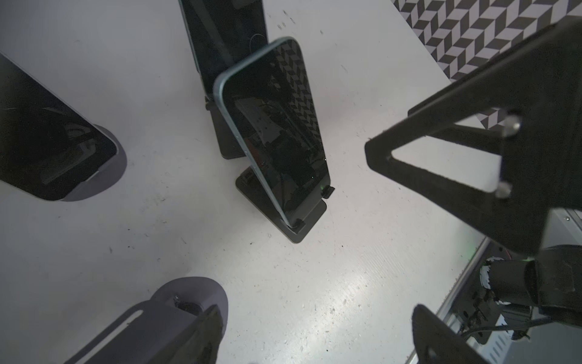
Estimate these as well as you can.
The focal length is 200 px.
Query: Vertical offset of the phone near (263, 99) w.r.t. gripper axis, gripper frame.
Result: up by 80 millimetres
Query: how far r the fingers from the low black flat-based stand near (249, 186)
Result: about 203 millimetres
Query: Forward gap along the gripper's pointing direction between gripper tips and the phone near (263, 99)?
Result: about 95 millimetres
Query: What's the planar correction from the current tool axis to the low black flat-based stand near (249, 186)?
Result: left by 79 millimetres and down by 26 millimetres
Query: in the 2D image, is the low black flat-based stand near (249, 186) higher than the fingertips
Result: yes
